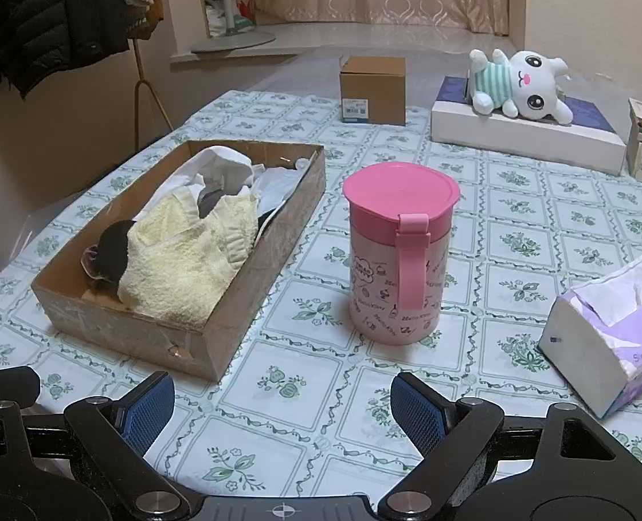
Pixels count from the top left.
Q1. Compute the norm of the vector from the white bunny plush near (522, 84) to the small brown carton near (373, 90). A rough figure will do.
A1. I'd say 272 mm.

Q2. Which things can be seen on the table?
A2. A pink lidded cup, an open cardboard box holding cloths, a small brown box, a plush toy on a flat box, and a tissue pack.

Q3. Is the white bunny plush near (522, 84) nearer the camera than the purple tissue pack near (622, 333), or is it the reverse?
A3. The purple tissue pack is the nearer one.

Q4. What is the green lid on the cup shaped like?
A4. The lid is pink, not green; it's round.

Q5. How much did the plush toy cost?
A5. Can't tell from the photo.

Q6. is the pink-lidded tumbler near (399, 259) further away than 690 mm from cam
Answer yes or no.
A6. no

